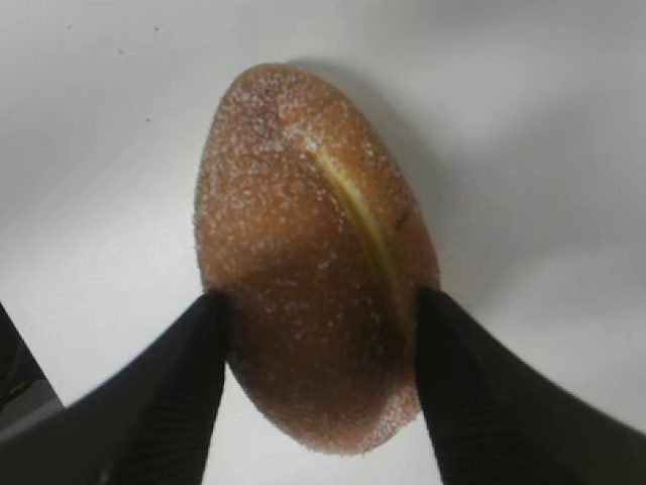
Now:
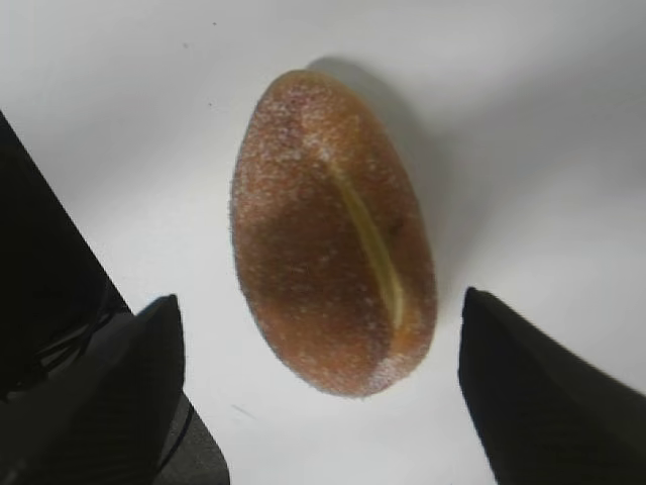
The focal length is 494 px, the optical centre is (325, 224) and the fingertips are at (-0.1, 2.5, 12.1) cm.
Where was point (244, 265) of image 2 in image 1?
[219, 286]
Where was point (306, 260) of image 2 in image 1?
[299, 269]
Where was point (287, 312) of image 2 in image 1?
[277, 342]
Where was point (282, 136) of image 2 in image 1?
[257, 128]
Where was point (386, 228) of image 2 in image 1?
[390, 223]
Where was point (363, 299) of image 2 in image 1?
[370, 315]
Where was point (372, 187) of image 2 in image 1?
[372, 175]
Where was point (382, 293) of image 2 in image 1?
[389, 307]
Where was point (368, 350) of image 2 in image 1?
[377, 382]
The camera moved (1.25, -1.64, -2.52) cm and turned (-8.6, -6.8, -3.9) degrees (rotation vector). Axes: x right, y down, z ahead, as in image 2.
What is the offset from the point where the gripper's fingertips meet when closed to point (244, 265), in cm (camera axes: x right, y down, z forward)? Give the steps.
Match in image 1: (219, 286)
Lens distortion: small
Without the rotation = (219, 286) rotated by (8.6, 6.8, 3.9) degrees = (278, 206)
Shift in y = 206 − 265 = -59 px
Pixels from centre = 206 − 224 = -18 px
Depth = (focal length × move down − pixels from centre × move ahead) ÷ shift = (494 × (-1.64) − (-18) × (-2.52)) ÷ (-59) = (-810.16 − 45.36) ÷ (-59) = -855.52 ÷ (-59) = 14.5 cm
Right of the camera = (x − centre x) × depth ÷ focal length = (244 − 325) × 14.5 ÷ 494 = -2.4 cm
Down from the camera = (y − centre y) × depth ÷ focal length = (265 − 224) × 14.5 ÷ 494 = 1.2 cm
Offset = (right, down, depth) − fingertips = (-2.4, 1.2, 14.5) − (-0.1, 2.5, 12.1) = (-2.3, -1.3, 2.4) cm
Between the fingers? no
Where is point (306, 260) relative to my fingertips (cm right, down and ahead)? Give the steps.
Match in image 1: (299, 269)
Lens distortion: small
Without the rotation = (299, 269) rotated by (8.6, 6.8, 3.9) degrees = (357, 195)
Shift in y = 195 − 260 = -65 px
Pixels from centre = 195 − 224 = -29 px
Depth = (focal length × move down − pixels from centre × move ahead) ÷ shift = (494 × (-1.64) − (-29) × (-2.52)) ÷ (-65) = (-810.16 − 73.08) ÷ (-65) = -883.24 ÷ (-65) = 13.6 cm
Right of the camera = (x − centre x) × depth ÷ focal length = (306 − 325) × 13.6 ÷ 494 = -0.5 cm
Down from the camera = (y − centre y) × depth ÷ focal length = (260 − 224) × 13.6 ÷ 494 = 1.0 cm
Offset = (right, down, depth) − fingertips = (-0.5, 1.0, 13.6) − (-0.1, 2.5, 12.1) = (-0.4, -1.5, 1.5) cm
Between the fingers? no
